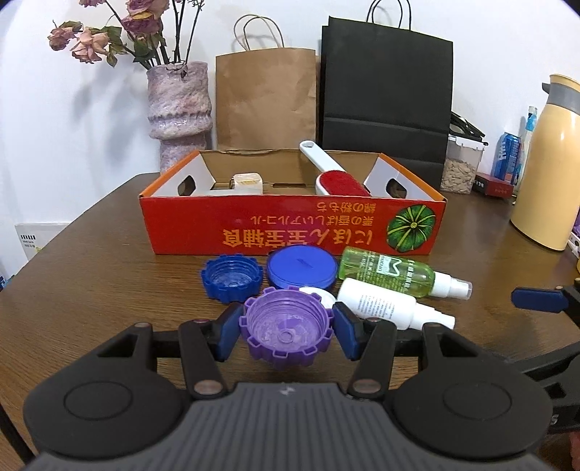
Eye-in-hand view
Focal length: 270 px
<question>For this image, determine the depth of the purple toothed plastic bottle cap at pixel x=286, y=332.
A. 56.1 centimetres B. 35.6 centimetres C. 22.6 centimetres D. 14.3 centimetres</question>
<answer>D. 14.3 centimetres</answer>
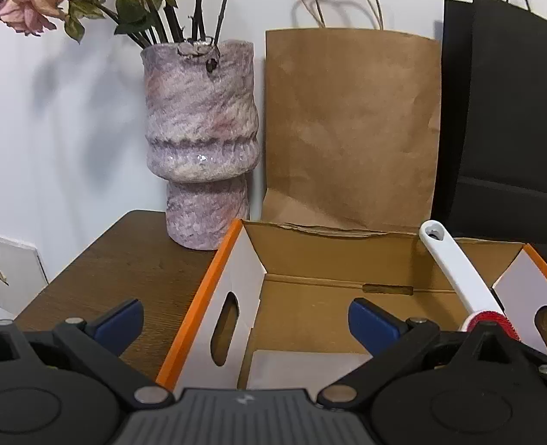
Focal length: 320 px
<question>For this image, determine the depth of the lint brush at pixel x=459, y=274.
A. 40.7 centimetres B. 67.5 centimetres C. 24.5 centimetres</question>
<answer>C. 24.5 centimetres</answer>
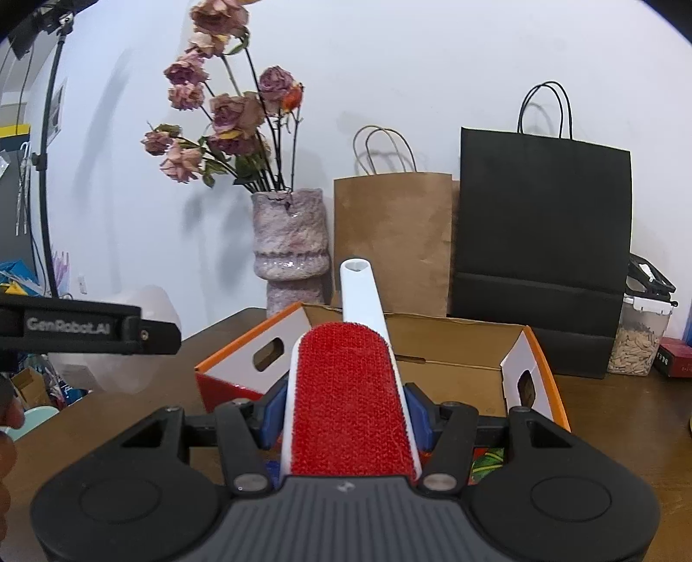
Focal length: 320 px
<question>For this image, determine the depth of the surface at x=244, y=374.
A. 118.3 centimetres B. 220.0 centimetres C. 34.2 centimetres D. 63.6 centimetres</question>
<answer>C. 34.2 centimetres</answer>
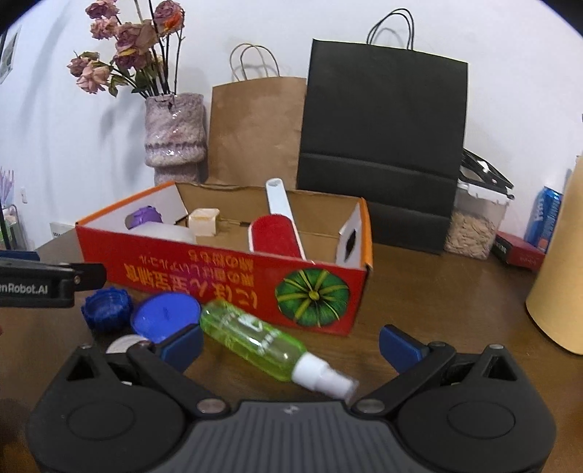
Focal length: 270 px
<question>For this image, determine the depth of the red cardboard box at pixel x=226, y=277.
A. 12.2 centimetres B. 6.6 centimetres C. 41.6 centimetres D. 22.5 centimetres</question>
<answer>D. 22.5 centimetres</answer>
